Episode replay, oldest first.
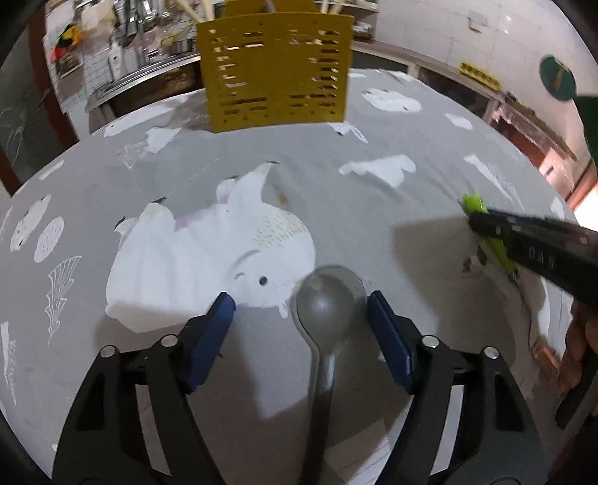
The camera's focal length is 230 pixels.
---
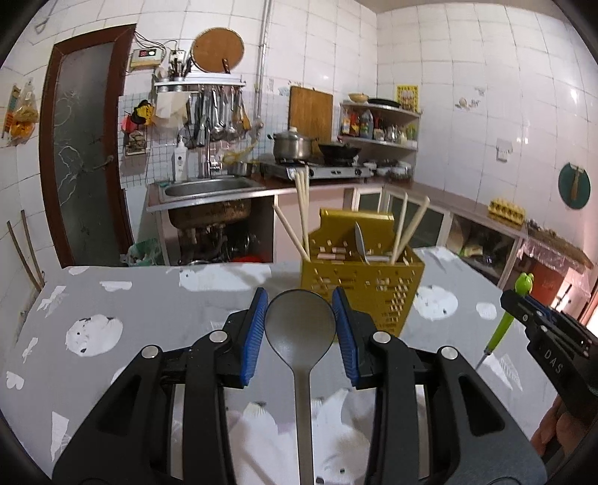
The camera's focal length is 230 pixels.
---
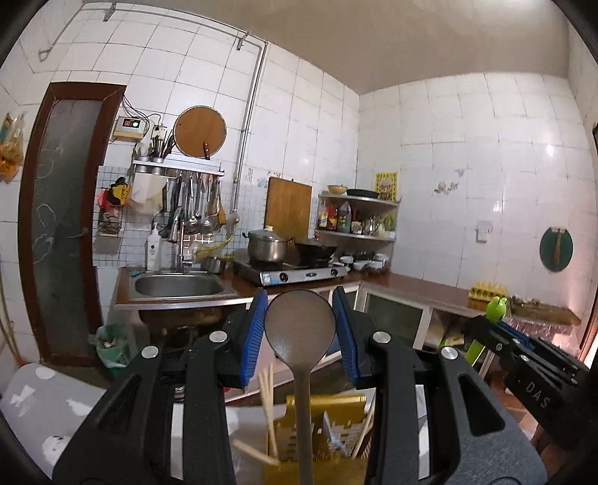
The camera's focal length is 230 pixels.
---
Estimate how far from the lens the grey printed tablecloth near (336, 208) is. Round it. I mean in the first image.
16 centimeters
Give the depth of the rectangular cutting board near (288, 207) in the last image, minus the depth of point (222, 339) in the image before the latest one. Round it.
175 centimeters
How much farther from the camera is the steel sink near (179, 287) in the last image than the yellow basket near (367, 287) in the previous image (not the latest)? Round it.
76 centimeters
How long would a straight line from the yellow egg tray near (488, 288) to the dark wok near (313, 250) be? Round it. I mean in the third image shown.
128 centimeters
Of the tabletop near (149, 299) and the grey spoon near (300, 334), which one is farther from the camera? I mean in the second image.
the tabletop
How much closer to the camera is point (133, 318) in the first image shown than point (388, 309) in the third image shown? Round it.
133 centimeters
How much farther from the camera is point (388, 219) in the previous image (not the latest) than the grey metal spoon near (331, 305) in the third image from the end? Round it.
19 centimeters
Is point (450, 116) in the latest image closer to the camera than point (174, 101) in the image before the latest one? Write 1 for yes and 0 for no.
0
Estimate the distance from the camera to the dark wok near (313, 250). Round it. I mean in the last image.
154 centimeters
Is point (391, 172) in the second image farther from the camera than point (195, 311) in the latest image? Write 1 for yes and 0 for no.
1
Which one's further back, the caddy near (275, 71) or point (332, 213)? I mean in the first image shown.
the caddy near (275, 71)
